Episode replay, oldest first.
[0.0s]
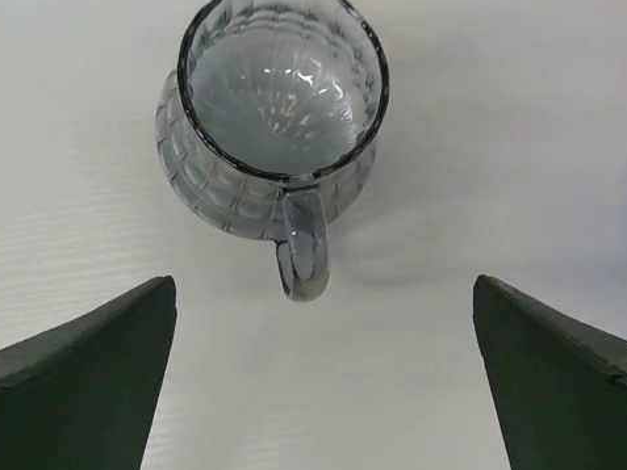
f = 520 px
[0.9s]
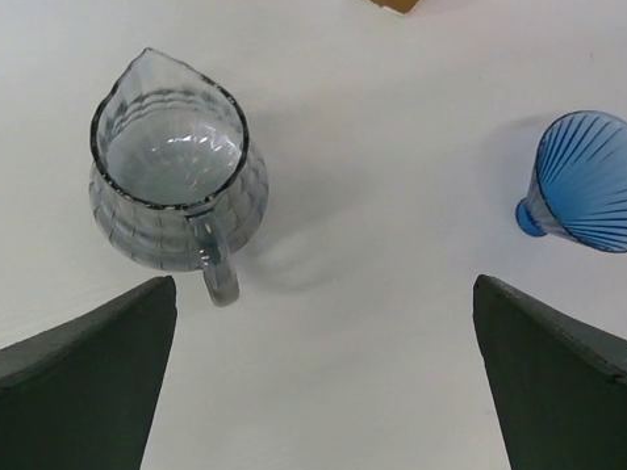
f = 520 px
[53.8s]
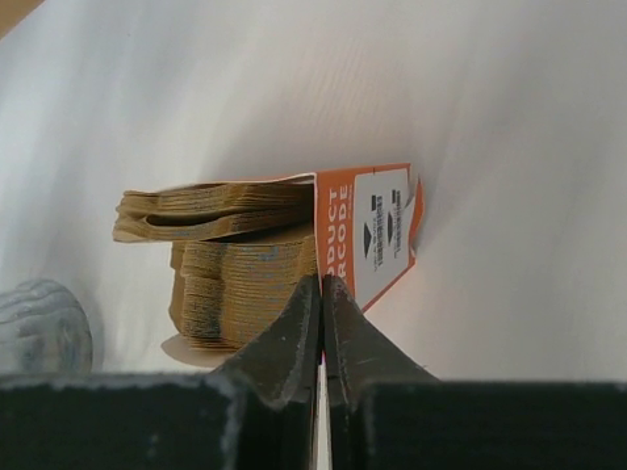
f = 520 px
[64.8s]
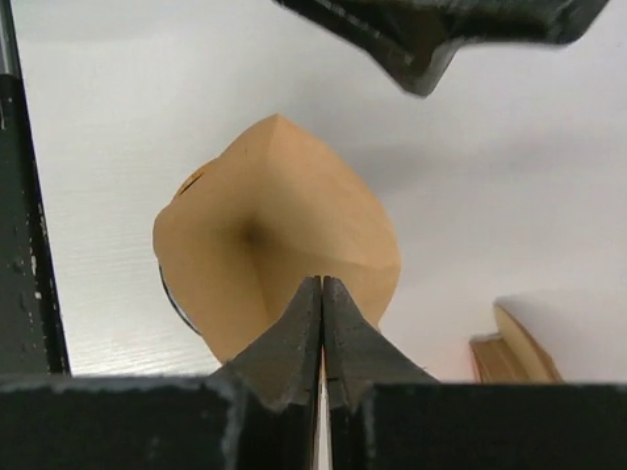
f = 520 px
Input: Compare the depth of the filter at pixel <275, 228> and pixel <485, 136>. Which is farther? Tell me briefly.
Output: pixel <485, 136>
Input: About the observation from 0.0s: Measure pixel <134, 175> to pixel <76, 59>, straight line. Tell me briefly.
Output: approx 2.6 inches
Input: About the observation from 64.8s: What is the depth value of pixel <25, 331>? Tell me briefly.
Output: Roughly 16.7 inches from the viewpoint.
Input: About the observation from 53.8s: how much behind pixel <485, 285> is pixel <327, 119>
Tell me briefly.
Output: Pixel <327, 119> is 2.0 inches farther back.
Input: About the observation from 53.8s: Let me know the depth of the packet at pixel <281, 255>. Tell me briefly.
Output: 7.2 inches, roughly.
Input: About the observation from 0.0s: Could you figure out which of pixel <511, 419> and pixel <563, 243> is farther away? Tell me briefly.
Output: Pixel <563, 243> is further away.
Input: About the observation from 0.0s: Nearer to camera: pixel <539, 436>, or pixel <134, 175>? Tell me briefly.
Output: Pixel <539, 436> is in front.
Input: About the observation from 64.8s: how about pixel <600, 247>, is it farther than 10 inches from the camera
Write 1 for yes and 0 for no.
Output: 1
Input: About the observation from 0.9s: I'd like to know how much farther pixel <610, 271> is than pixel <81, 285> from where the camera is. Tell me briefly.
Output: By about 2.6 inches.
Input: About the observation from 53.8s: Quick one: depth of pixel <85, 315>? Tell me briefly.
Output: That's 14.7 inches.
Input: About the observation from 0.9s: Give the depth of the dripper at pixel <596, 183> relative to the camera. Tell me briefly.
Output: 13.6 inches or so.
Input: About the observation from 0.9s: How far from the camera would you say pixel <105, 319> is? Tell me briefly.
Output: The camera is 4.3 inches from pixel <105, 319>.
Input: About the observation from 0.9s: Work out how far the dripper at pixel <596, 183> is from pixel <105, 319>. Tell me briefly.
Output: Estimated: 13.3 inches.
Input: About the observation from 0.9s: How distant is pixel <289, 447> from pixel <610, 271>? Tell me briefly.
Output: 10.8 inches
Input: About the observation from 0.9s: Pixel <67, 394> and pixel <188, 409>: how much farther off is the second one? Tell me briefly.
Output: Approximately 8.9 inches.
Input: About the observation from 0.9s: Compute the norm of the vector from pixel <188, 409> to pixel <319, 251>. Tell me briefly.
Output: Best guess: 5.1 inches.
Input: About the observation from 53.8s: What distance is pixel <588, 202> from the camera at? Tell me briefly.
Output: 9.0 inches or so.
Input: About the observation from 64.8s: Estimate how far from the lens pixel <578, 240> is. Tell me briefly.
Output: I'd say 18.9 inches.
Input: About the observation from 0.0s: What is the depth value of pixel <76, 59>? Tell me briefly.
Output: It's 10.4 inches away.
